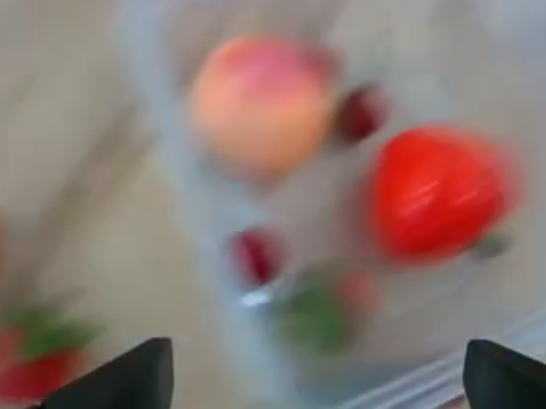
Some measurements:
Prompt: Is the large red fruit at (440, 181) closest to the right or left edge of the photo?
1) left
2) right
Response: 2

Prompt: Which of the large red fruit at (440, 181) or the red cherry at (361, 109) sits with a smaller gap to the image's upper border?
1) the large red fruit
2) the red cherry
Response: 2

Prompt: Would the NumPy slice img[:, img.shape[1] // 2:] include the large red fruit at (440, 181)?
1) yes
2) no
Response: 1

